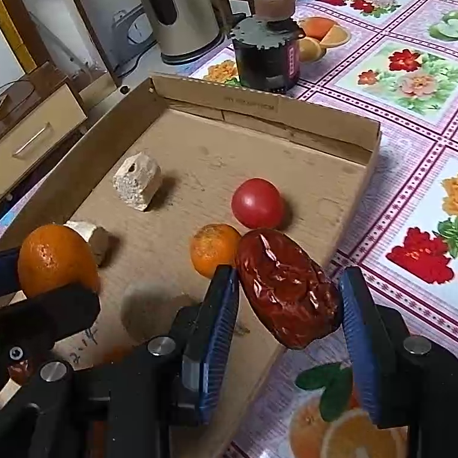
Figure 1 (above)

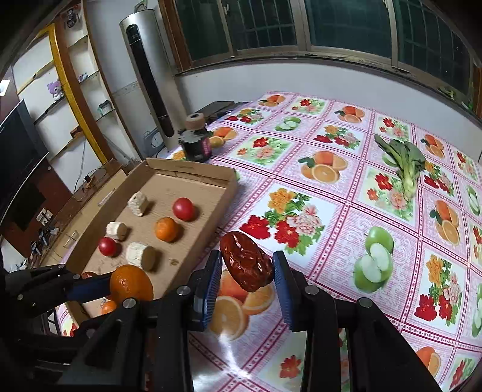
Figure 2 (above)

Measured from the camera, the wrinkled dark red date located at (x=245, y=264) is 0.11 m away.
